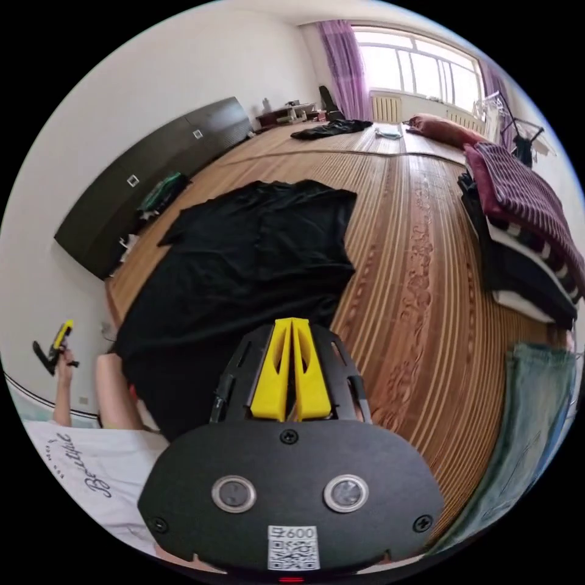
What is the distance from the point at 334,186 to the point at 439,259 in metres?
0.382

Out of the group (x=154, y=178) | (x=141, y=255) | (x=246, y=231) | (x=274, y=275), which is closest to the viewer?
(x=274, y=275)

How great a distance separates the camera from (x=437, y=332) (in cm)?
19.8

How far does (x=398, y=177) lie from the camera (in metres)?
0.395

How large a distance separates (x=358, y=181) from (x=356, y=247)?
294 mm

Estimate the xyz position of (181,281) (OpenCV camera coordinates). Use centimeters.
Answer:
(-31.9, -5.6, 45.4)

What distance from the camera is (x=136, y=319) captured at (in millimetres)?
454

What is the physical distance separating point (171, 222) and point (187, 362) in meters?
0.779

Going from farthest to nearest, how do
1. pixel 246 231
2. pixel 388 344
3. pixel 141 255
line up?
pixel 141 255
pixel 246 231
pixel 388 344

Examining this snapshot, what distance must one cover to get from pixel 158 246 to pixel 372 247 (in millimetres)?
867

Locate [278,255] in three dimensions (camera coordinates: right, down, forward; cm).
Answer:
(-2.3, -10.2, 38.8)

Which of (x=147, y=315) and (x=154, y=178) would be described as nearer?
(x=147, y=315)

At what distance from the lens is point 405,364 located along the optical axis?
199 mm

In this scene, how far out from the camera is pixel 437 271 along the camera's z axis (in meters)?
0.237

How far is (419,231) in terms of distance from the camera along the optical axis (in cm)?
28.7

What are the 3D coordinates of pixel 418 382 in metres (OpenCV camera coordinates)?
(0.179, 0.113, 0.180)

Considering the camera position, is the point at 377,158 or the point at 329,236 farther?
the point at 377,158

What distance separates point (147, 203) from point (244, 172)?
27.44 inches

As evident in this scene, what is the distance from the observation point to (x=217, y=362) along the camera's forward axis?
0.302 m

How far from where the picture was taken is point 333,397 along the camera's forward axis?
0.061 m

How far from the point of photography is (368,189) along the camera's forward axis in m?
0.414

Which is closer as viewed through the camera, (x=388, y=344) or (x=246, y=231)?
(x=388, y=344)

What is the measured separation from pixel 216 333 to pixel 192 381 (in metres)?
0.114
